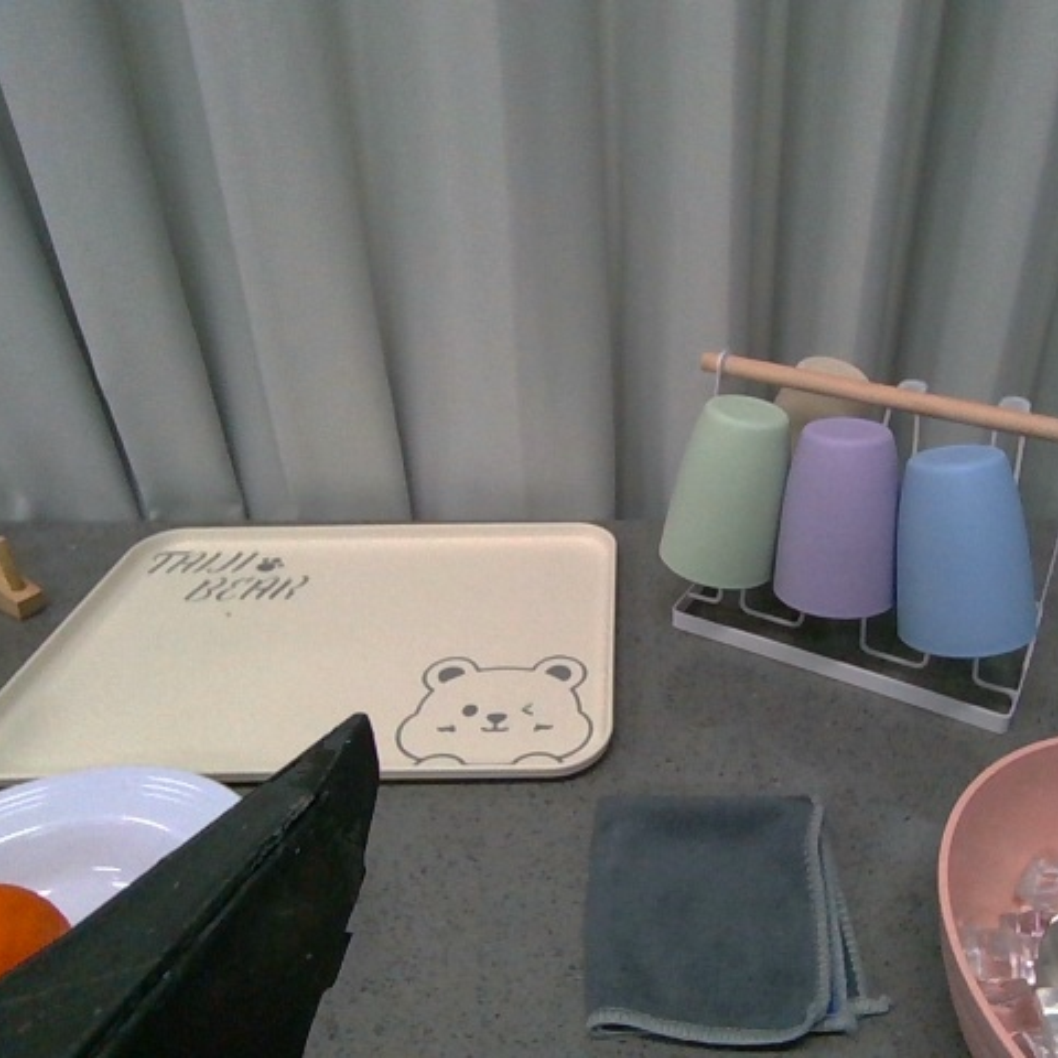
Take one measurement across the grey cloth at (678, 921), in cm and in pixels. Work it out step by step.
Real size ≈ 12.5 cm
Edge pixels: (585, 921), (849, 921)
Size in pixels = 849 - 585 = 264 px
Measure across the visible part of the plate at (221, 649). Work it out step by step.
Real size ≈ 39.5 cm
Edge pixels: (32, 657), (612, 649)
Size in pixels = √((612 - 32)² + (657 - 649)²) = 580 px
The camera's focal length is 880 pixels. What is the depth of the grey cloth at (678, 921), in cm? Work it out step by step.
Depth = focal length · real size / size in pixels = 880 · 12.5 / 264 = 41.7 cm
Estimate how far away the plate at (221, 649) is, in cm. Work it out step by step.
Depth = focal length · real size / size in pixels = 880 · 39.5 / 580 = 59.9 cm
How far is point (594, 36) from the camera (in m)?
0.588
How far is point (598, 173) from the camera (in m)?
0.634
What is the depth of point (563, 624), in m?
0.629
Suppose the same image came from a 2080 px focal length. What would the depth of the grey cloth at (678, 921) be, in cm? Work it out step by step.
Depth = focal length · real size / size in pixels = 2080 · 12.5 / 264 = 98.5 cm
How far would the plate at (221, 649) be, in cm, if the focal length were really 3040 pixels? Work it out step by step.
Depth = focal length · real size / size in pixels = 3040 · 39.5 / 580 = 207.0 cm
